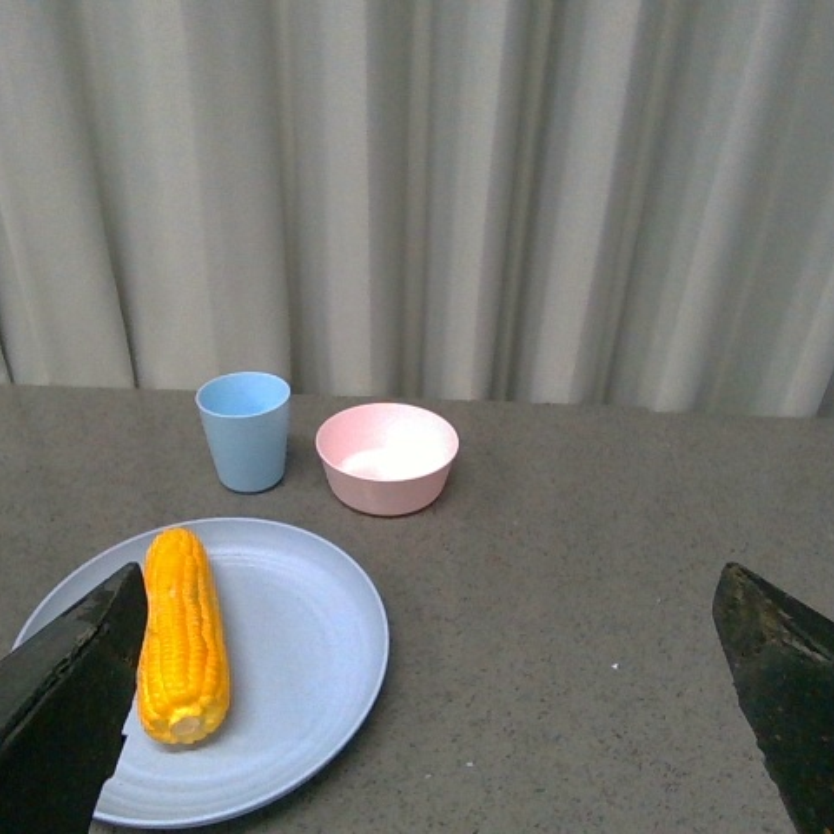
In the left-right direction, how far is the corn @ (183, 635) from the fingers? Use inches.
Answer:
Left 4.3 inches.
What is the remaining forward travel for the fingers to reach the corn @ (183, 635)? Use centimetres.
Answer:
20.4 centimetres.
